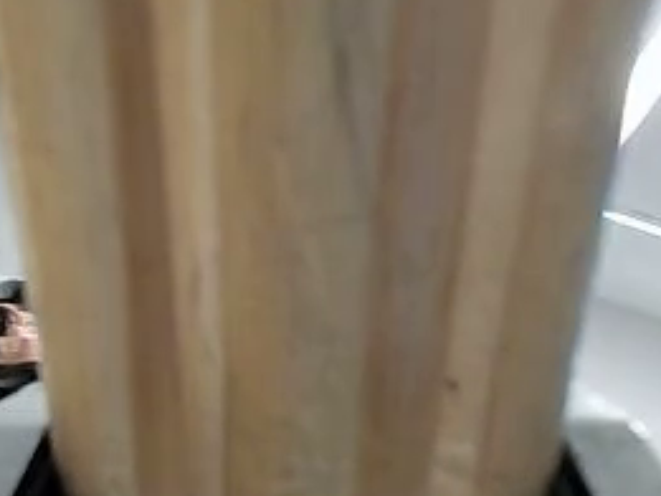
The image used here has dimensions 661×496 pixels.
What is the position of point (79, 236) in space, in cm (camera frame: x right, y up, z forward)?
(-2.0, 0.1, 6.0)

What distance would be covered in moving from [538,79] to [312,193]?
19 millimetres

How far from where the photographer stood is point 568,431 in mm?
72

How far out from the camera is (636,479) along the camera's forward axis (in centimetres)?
6.7

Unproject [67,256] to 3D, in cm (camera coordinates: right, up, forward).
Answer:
(-2.1, -0.1, 6.1)

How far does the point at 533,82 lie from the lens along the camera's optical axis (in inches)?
2.32

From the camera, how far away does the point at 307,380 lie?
0.206 ft

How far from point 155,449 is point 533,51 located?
0.144 feet

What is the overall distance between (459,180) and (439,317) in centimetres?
1.1

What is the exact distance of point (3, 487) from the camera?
0.06 meters

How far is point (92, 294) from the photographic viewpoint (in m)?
0.06

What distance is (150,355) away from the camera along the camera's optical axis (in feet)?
0.20

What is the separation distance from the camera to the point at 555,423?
6.7 cm

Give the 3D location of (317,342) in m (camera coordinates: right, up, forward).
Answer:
(-0.001, -0.008, 0.062)

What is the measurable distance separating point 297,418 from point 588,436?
0.03 metres

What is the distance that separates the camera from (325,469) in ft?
0.21
